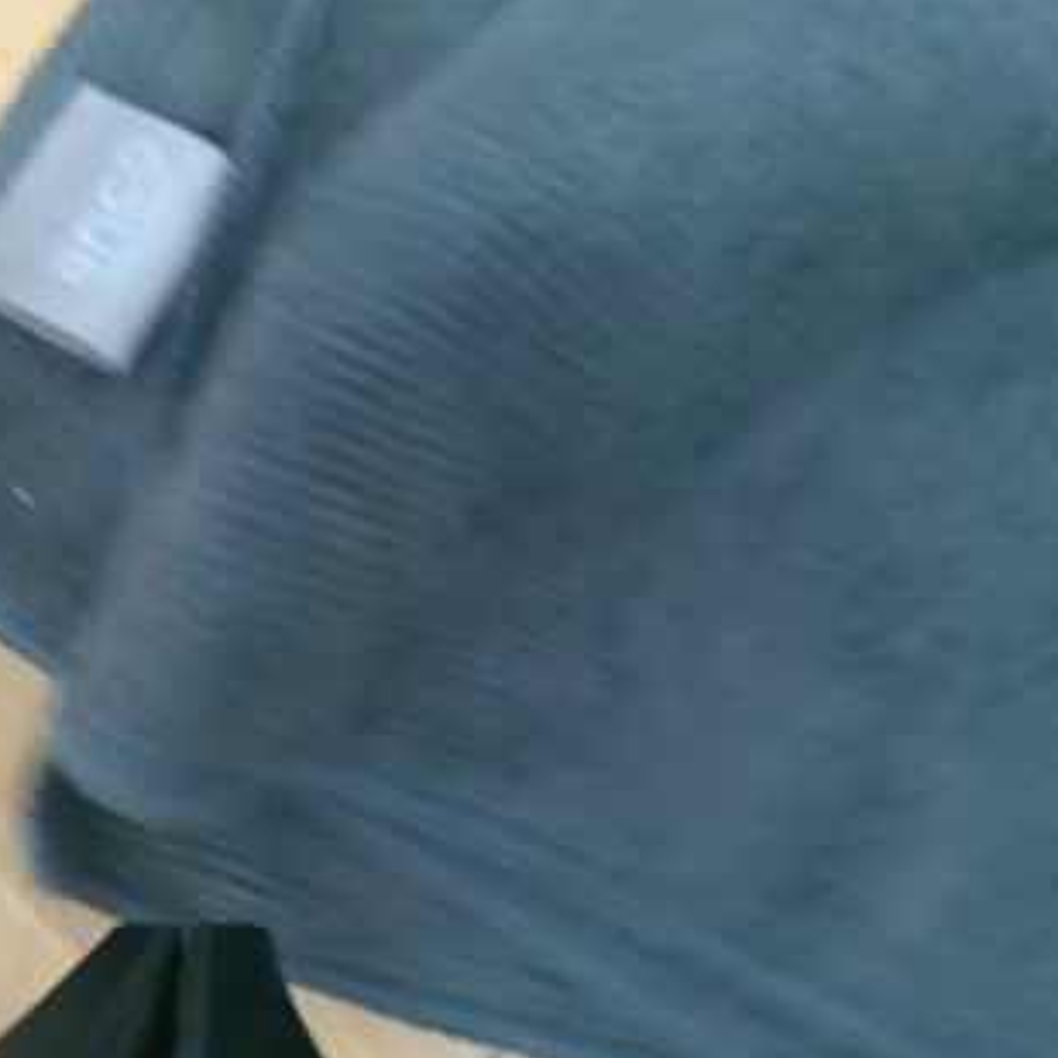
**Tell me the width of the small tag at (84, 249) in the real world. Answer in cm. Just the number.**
2.5

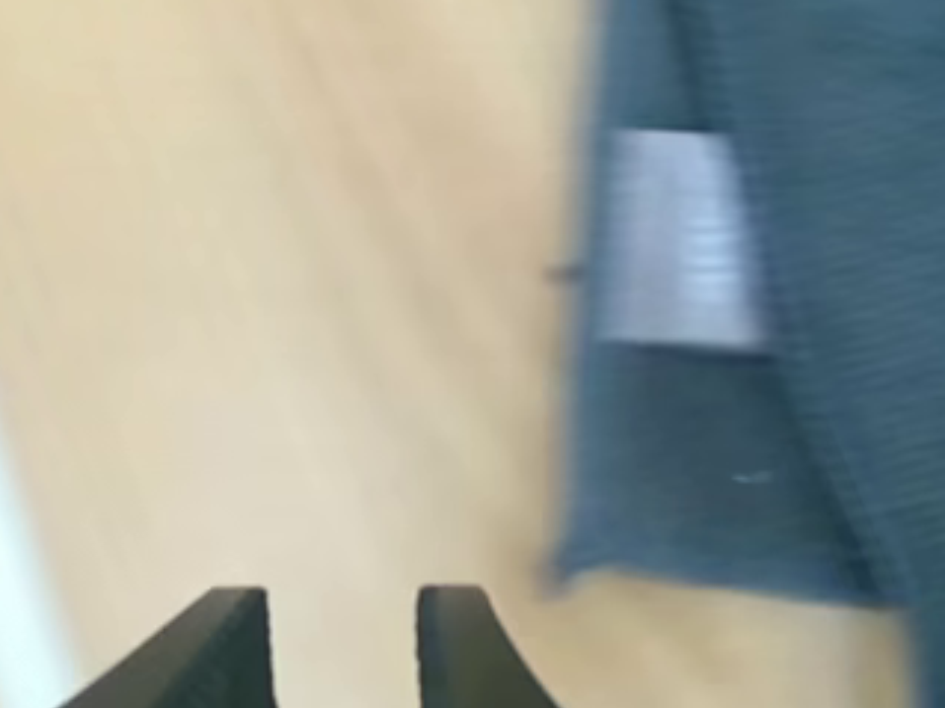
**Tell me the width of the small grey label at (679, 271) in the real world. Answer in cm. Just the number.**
2.0

